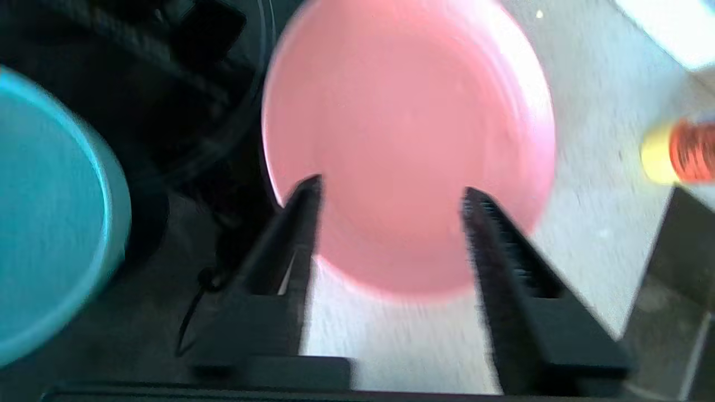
is the spot at x=257, y=211 closer than 0.11 m to the camera
Answer in JSON. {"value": false}
is the spot at x=128, y=372 closer than 0.1 m to the camera
Answer in JSON. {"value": false}
is the spot at x=267, y=20 closer than 0.13 m to the camera
Answer in JSON. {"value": false}
is the spot at x=189, y=108 closer than 0.3 m to the camera
Answer in JSON. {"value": true}
is the spot at x=255, y=128 closer than 0.1 m to the camera
Answer in JSON. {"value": false}
is the spot at x=422, y=164 closer than 0.1 m to the camera
Answer in JSON. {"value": false}
I want to know how far the spot at x=585, y=117 is from the camera. (Unit: meters) Answer in JSON. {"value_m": 0.295}
